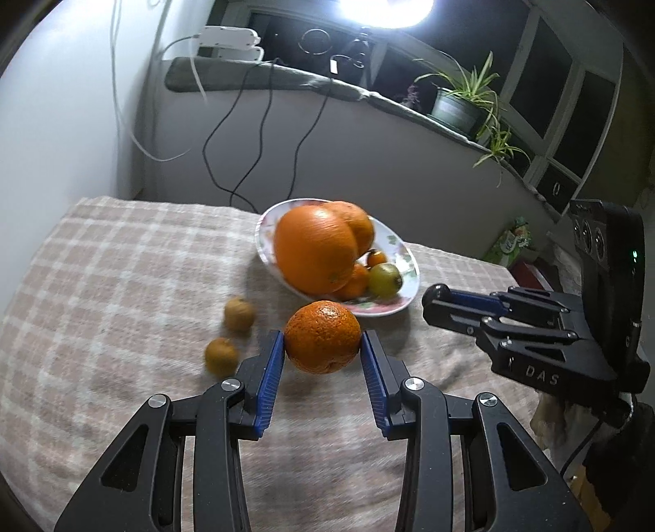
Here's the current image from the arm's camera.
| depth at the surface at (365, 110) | 45.7 centimetres |
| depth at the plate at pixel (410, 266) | 27.1 centimetres |
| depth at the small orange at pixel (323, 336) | 10.9 centimetres |
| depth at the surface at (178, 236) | 23.6 centimetres |
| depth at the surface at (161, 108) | 36.6 centimetres |
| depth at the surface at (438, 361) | 22.2 centimetres |
